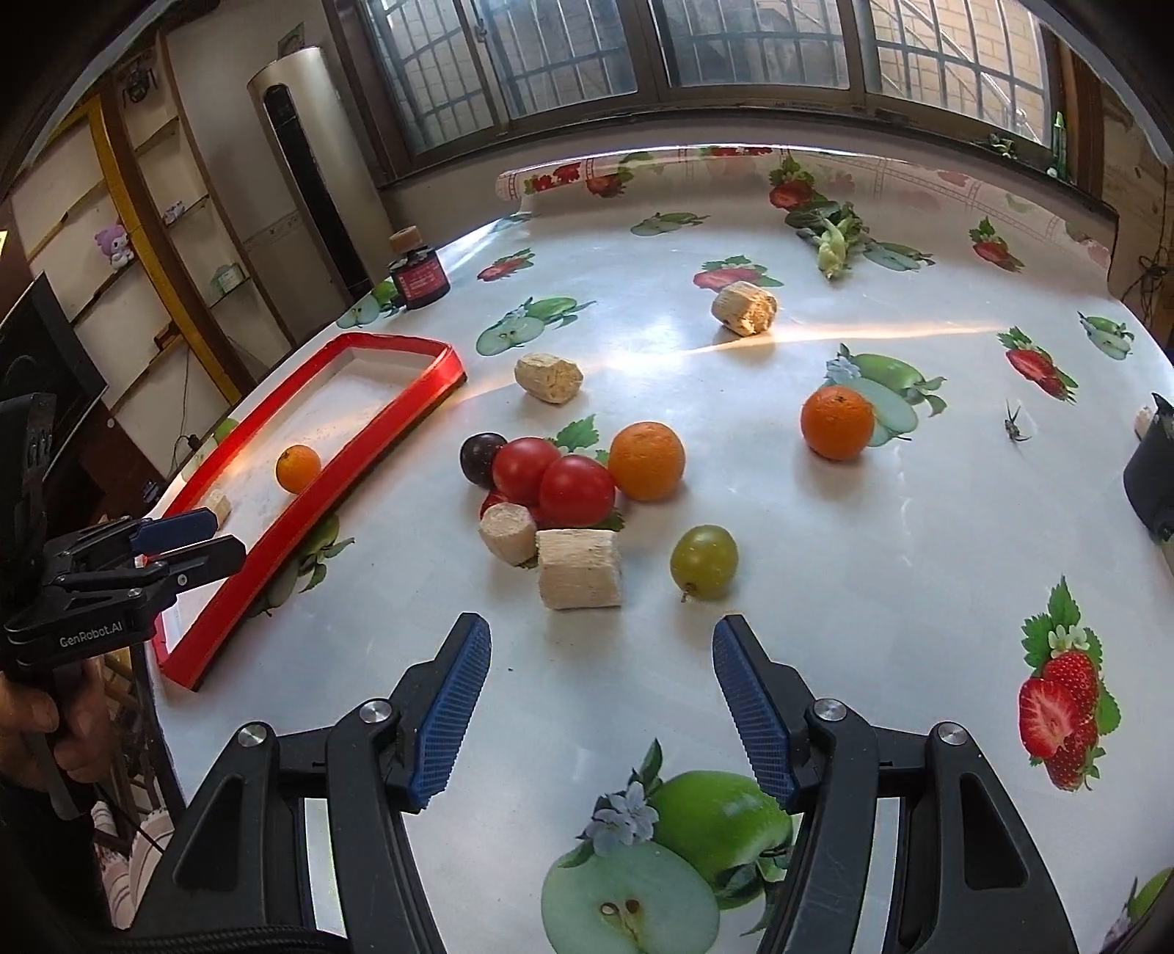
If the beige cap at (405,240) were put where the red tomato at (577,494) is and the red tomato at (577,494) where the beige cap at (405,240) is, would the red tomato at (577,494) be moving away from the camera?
yes
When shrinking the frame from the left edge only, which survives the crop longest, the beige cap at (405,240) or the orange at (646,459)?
the orange
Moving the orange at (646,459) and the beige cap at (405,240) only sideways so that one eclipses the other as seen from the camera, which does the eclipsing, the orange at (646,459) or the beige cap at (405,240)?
the orange
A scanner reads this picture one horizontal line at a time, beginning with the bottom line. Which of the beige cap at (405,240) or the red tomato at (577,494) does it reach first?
the red tomato
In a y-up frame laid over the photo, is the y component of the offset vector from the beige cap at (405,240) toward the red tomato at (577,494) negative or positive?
negative
